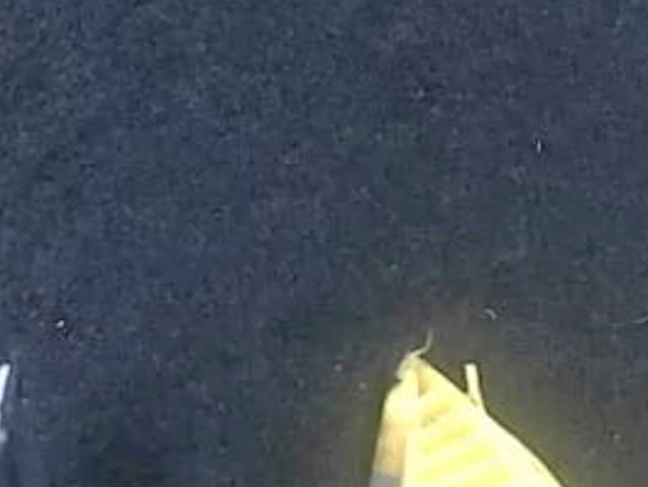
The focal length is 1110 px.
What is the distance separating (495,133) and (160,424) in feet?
0.28

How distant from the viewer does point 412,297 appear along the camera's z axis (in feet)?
0.62

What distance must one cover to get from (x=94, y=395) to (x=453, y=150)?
80mm

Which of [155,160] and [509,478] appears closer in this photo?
[509,478]

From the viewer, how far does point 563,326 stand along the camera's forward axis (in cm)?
19.9

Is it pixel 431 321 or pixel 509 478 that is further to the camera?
pixel 431 321

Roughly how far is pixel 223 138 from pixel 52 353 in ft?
0.16

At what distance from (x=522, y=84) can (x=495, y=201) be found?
0.03m

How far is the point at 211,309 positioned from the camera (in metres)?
0.17

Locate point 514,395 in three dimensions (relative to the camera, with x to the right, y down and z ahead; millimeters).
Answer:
(31, 25, 191)

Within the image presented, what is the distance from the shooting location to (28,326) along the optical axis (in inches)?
6.41

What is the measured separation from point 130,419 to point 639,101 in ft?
0.39

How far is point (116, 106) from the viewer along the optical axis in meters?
0.18

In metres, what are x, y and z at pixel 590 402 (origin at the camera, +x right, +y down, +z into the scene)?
(0.044, 0.027, 0.196)

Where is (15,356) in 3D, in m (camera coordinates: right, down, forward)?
(-0.045, 0.017, 0.161)

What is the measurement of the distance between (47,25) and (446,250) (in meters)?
0.08

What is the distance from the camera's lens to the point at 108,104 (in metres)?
0.18

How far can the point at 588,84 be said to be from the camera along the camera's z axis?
22.1cm

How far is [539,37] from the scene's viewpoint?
8.68 inches

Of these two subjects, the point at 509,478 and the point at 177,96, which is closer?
the point at 509,478

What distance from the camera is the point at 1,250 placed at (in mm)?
165
